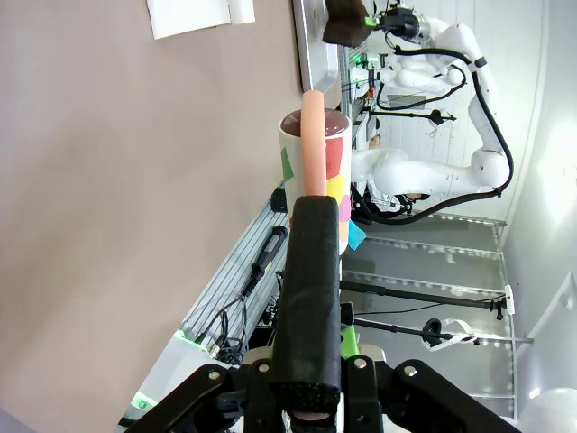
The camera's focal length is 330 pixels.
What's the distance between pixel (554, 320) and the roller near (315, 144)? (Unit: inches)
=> The 3D distance between pixel (554, 320) and the roller near (315, 144) comes to 124.1 in.
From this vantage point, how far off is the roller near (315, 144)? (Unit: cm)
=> From the lens, the roller near (315, 144) is about 13.7 cm away.
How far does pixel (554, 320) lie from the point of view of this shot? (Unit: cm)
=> The camera is separated from pixel (554, 320) by 207.8 cm.
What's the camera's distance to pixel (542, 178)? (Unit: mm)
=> Pixel (542, 178) sits 2795 mm from the camera.
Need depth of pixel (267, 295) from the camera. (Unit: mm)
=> The estimated depth of pixel (267, 295) from the camera is 1061 mm.
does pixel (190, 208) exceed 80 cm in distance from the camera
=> Nope
